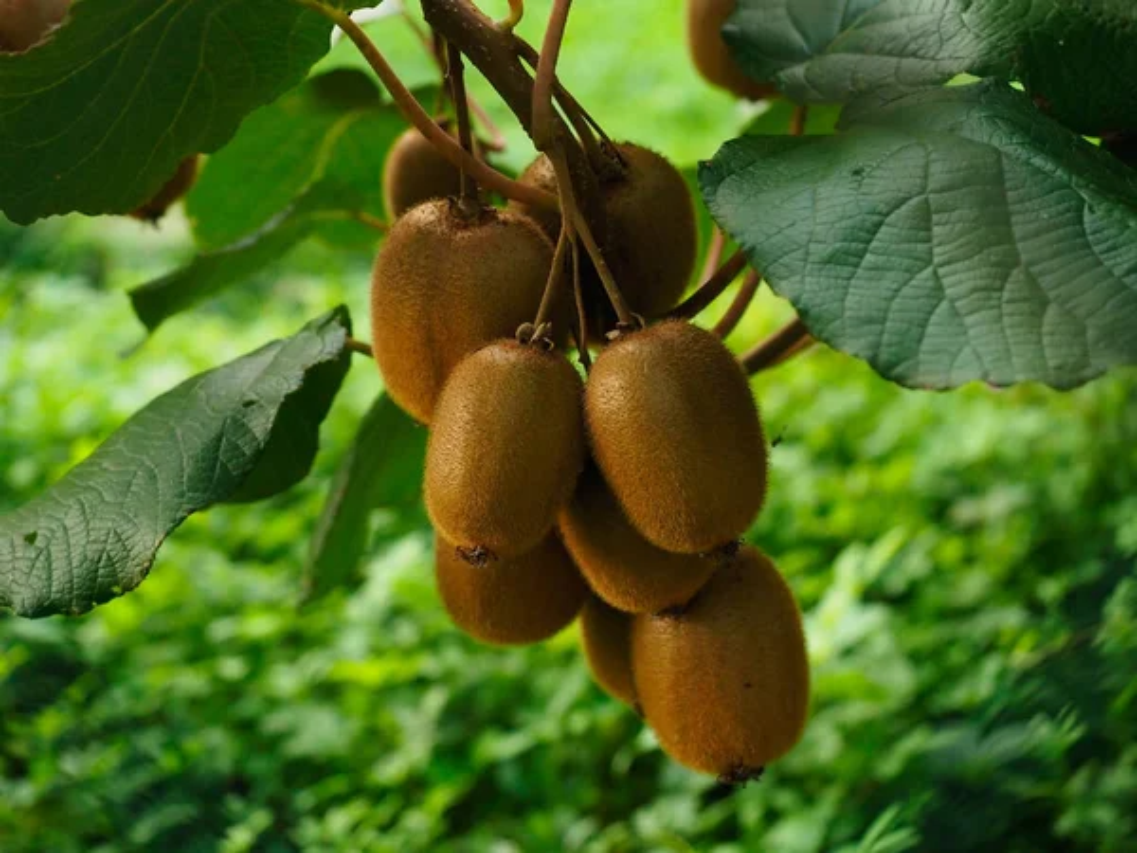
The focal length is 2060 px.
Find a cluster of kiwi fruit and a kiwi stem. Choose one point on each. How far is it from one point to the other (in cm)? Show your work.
Cluster of kiwi fruit: at (594, 453), depth ≈ 54.3 cm
Kiwi stem: at (588, 237), depth ≈ 54.9 cm
Offset across the image ≈ 5.7 cm
Depth offset = 54.9 - 54.3 = 0.6 cm
Distance = √(offset across the image² + depth offset²) = √(5.7² + 0.6²) = 5.7 cm
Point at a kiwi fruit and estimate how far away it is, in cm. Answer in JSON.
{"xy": [726, 671], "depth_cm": 60.0}
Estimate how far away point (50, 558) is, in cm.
56.8
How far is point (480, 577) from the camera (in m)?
0.615
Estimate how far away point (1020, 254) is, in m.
0.507
